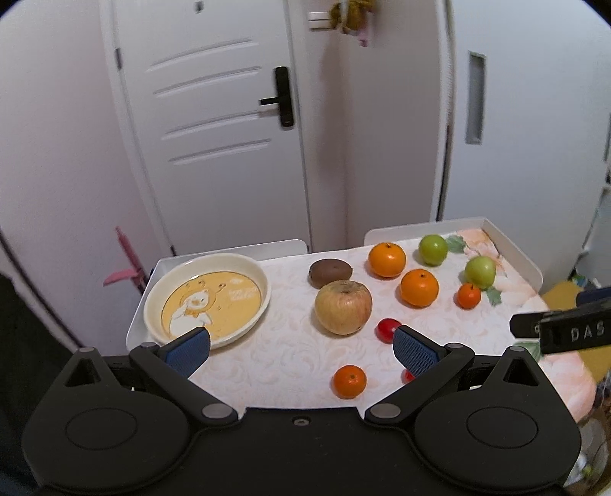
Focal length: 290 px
Seen from the camera, the spot at pixel (372, 39) lies at a depth of 588 mm.
The 3D distance between the spot at pixel (359, 41) and the spot at pixel (372, 39) comes to 47 mm.
The range from the camera to the spot at pixel (427, 274) is 377 mm.
The vector from the spot at pixel (262, 87) to the spot at pixel (223, 144) has a length of 307 mm.
The camera is separated from the spot at pixel (321, 351) by 345 mm.
In this image, the depth of the spot at pixel (172, 283) is roughly 442 mm.
The spot at pixel (262, 87) sits 1015 mm from the camera.
The depth at the spot at pixel (359, 41) is 582 mm.
